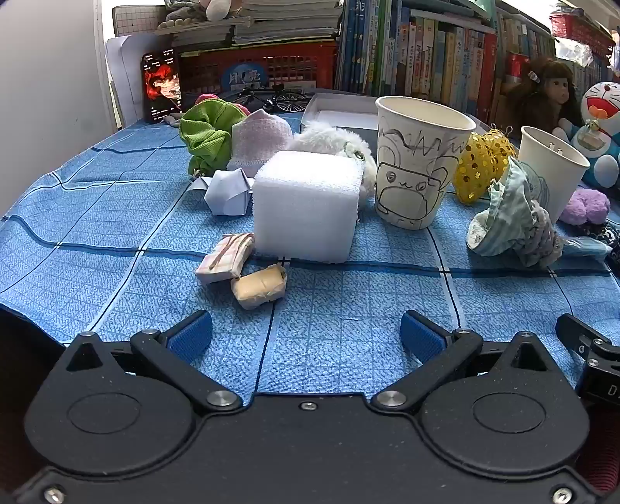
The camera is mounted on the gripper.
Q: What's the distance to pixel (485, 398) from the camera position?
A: About 5.1 centimetres.
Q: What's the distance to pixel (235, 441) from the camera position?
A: About 4.6 centimetres.
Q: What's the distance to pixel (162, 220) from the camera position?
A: About 22.1 centimetres.
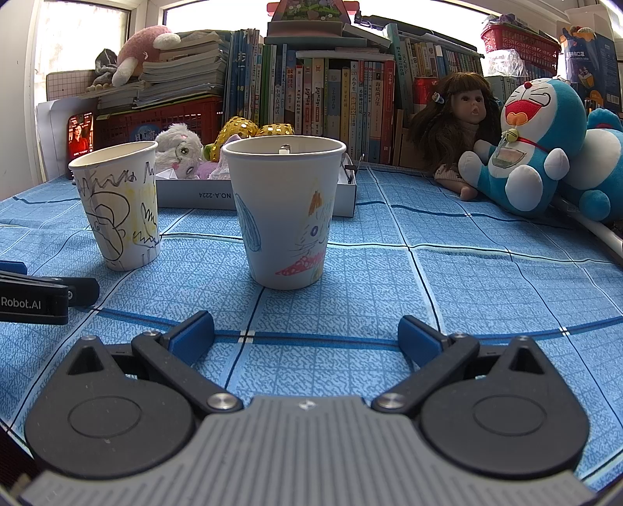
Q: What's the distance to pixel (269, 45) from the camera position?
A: About 49.2 centimetres.
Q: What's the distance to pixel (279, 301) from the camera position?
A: About 17.5 centimetres.
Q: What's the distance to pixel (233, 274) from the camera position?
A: About 19.8 centimetres.
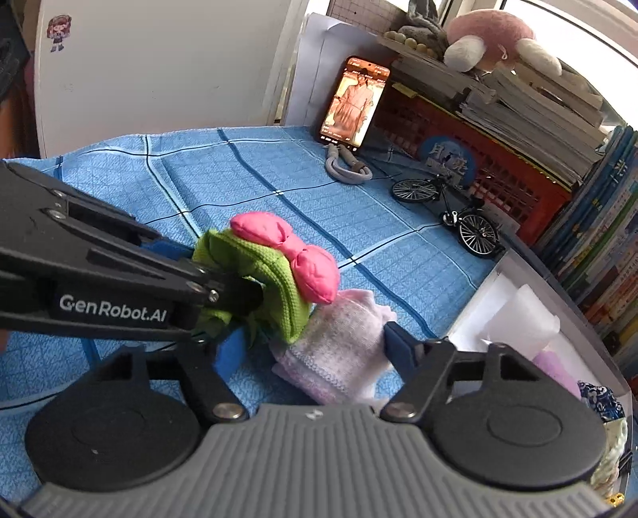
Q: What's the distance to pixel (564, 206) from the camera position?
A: About 31.5 centimetres.
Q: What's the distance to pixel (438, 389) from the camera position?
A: About 6.6 centimetres.
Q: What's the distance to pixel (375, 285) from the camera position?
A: About 24.9 centimetres.
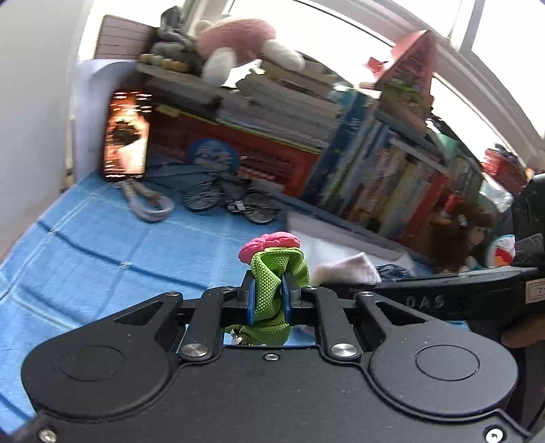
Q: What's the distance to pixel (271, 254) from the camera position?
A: About 14.4 centimetres.
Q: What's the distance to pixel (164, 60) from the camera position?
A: About 36.0 centimetres.
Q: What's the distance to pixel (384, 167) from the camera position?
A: About 55.3 centimetres.
